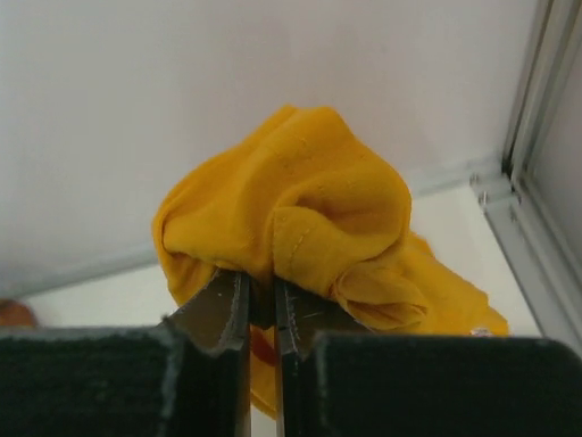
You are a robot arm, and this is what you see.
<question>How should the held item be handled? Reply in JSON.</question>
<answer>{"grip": "firm pinch", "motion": "lift slowly", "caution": "keep loose folds from snagging"}</answer>
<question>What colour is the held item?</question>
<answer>The held item is yellow-orange.</answer>
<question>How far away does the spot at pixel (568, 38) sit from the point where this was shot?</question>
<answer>43.5 cm.</answer>
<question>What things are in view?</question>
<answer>In view are a crumpled cloth, dark gripper fingers, white walls, a white surface, grey metal-like edging and part of a brownish-orange object at the left edge.</answer>
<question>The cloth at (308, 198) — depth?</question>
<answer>12.0 cm.</answer>
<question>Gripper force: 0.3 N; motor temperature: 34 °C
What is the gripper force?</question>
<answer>The gripper force is 0.3 N.</answer>
